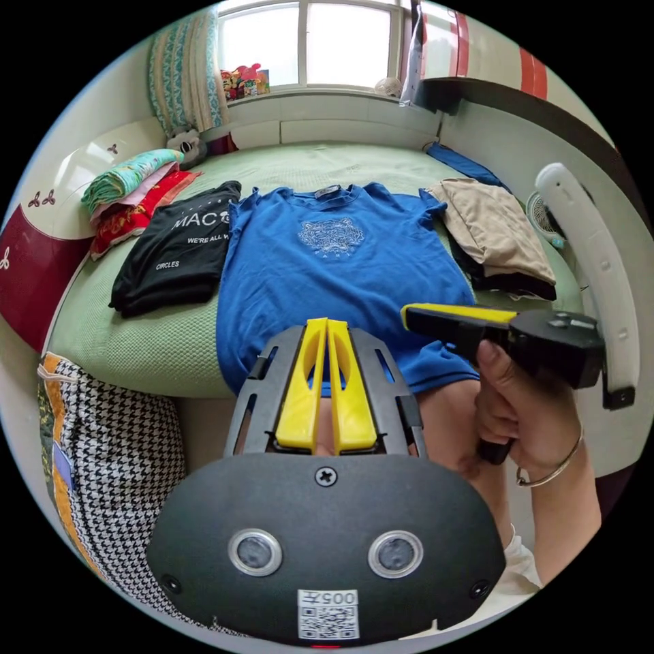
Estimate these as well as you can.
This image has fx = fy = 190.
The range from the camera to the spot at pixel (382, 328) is 12.8 inches.
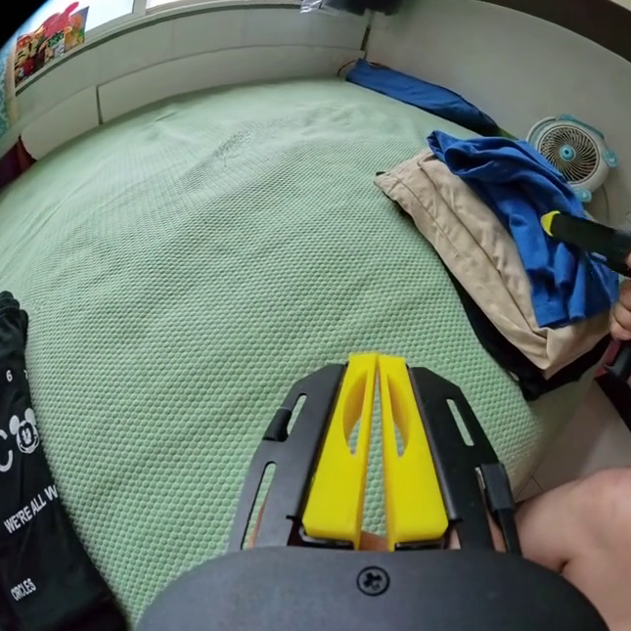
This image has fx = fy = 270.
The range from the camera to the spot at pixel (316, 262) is 16.4 inches.
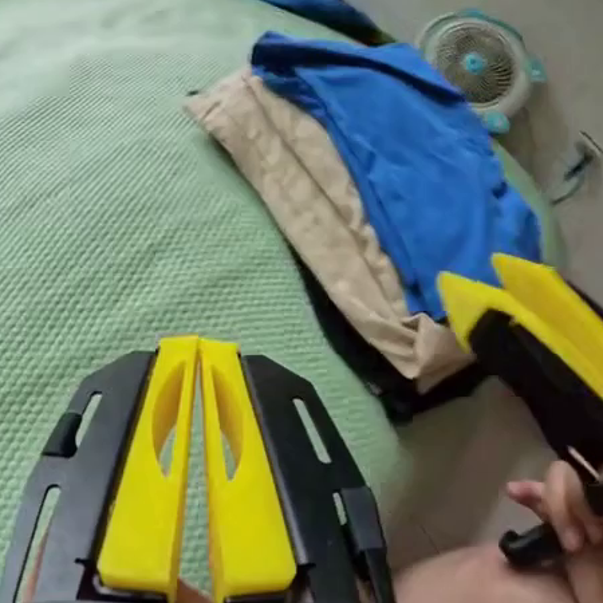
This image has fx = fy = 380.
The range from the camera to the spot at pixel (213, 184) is 17.0 inches.
